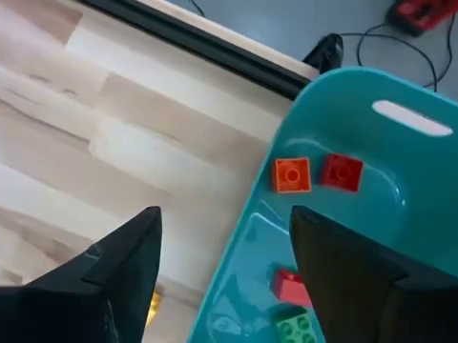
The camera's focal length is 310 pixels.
Question: Is the Euclidean distance from the gripper fingertips to the orange block near (291, 168) greater than 14 centimeters? Write 1 for yes and 0 for no.
Answer: 1

Question: Is the red cube near (342, 174) to the right of the fingers? Write 1 for yes and 0 for no.
Answer: 1

Question: Which way, left or right, should the teal bin near (428, 206) be dragged across the image to reach the red cube near (342, 174)?
Answer: Left.

Question: Assuming the green cube near (295, 328) stays put, should the red cube near (342, 174) be carried down or up in the picture to reach it?
Answer: Down.

Question: From the camera's view, compared with the teal bin near (428, 206), is the green cube near (295, 328) right or left?
Answer: Left.

Question: Would a 30 centimeters advance of the gripper leave its fingertips short of the spot where they're even with the red cube near (342, 174)? Write 1 for yes and 0 for no.
Answer: 0

Question: Hey, in this wrist-cam shot, is the green cube near (295, 328) down or up from the teal bin near (428, 206)?
Answer: Down.

